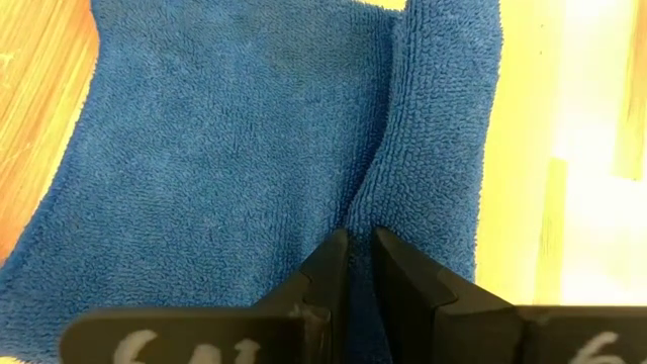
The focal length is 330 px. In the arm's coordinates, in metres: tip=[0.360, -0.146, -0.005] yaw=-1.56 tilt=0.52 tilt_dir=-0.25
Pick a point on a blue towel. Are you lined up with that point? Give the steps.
Blue towel: at (362, 207)
Spot straight below the gripper: (356, 242)
Offset right in the image ≈ -0.001 m
Offset up in the image ≈ 0.011 m
Image right, in the arm's axes = (cos(yaw), sin(yaw)) = (cos(-1.56), sin(-1.56)) = (0.011, -1.000)
Image up, in the arm's axes = (-sin(yaw), cos(yaw)) = (1.000, 0.011)
Move = offset right × image right + offset up × image up = -0.001 × (0.011, -1.000) + 0.011 × (1.000, 0.011) = (0.011, 0.001) m
Goal = tip + move = (0.360, -0.146) + (0.011, 0.001) = (0.371, -0.145) m
Length of the move = √(0.011² + 0.001²) = 0.011 m
Lined up (within 0.02 m)? 0.011 < 0.02, so yes
